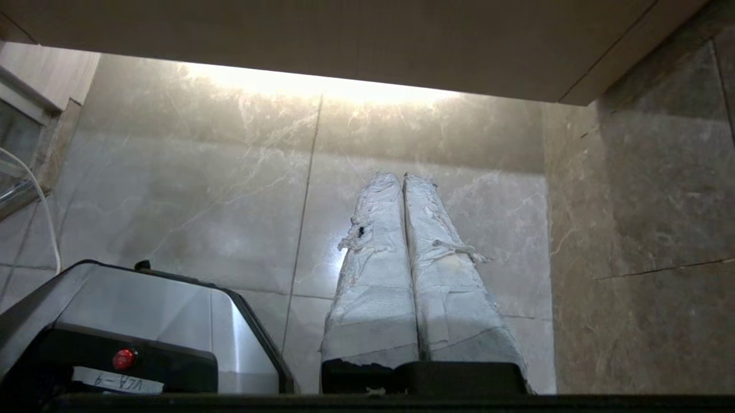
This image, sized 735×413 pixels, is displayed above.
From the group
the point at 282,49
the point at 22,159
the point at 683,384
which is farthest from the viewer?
the point at 22,159

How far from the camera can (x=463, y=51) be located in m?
0.609

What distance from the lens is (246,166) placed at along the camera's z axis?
867 millimetres

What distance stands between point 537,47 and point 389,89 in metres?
0.422

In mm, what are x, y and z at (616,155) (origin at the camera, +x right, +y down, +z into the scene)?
(438, -95, 650)

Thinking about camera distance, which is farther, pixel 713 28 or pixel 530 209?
pixel 530 209

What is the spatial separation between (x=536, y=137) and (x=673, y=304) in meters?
0.523

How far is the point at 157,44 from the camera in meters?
0.657

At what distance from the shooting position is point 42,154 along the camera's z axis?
816mm

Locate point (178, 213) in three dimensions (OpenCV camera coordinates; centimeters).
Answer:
(-43.1, 1.2, 82.7)

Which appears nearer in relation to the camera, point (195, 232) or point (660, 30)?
point (660, 30)

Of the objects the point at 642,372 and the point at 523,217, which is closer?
the point at 642,372

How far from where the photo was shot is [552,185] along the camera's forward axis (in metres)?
0.861

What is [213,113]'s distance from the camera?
0.901 meters

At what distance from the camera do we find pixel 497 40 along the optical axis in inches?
22.74

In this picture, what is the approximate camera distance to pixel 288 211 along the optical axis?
2.760 feet

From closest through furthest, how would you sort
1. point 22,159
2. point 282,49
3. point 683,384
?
point 683,384, point 282,49, point 22,159

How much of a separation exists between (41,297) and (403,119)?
2.536 feet

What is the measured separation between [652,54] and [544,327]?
549 mm

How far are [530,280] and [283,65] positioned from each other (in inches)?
26.95

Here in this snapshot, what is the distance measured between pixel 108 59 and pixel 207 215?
0.506 m

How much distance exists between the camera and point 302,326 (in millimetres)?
775

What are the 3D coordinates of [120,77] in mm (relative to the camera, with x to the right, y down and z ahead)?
(-626, -330, 918)
